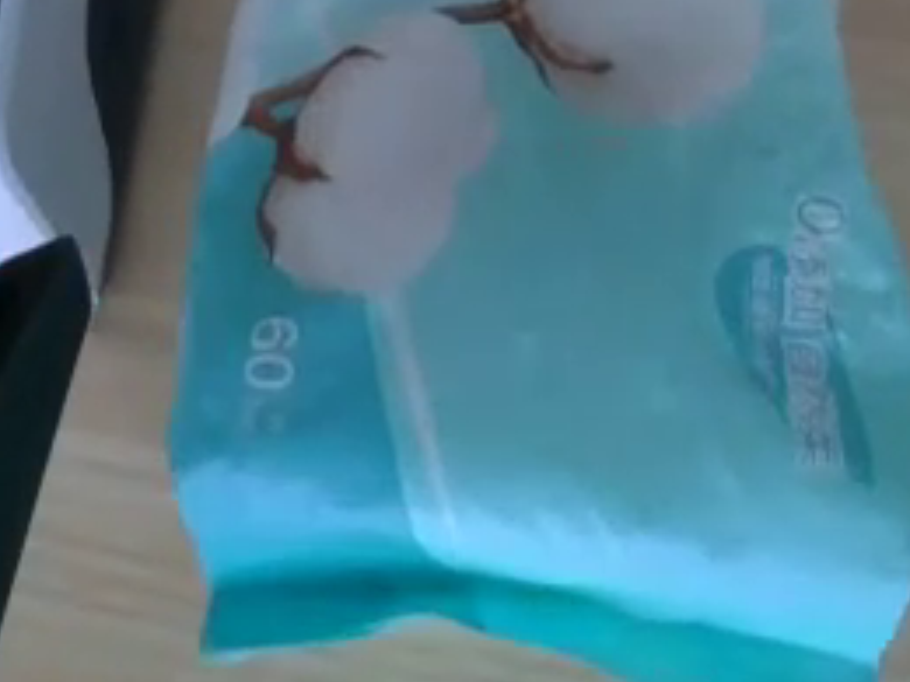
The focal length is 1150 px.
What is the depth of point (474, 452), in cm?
15.5
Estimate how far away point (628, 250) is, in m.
0.162
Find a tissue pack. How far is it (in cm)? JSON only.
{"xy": [561, 477], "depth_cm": 15.4}
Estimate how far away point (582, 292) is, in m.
0.160
